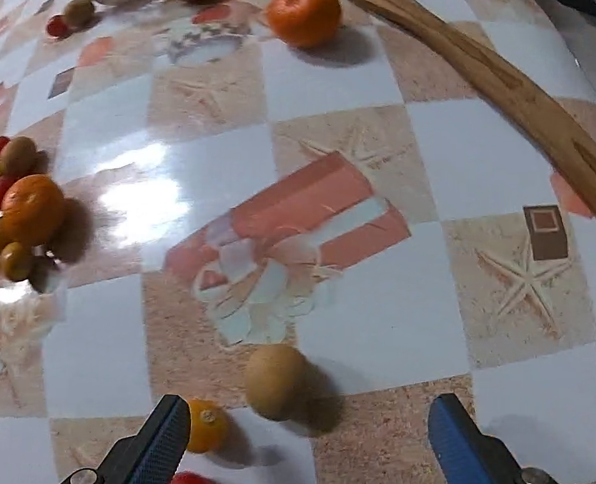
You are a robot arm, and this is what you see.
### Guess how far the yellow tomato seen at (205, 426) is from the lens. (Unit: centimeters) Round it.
~13 cm

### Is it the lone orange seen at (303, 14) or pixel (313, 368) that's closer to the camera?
pixel (313, 368)

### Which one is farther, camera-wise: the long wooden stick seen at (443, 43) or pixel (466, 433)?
the long wooden stick seen at (443, 43)

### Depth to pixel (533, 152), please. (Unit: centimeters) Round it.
~16 cm

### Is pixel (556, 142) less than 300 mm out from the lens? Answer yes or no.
yes

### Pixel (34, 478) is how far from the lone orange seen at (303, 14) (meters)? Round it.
~0.28 m

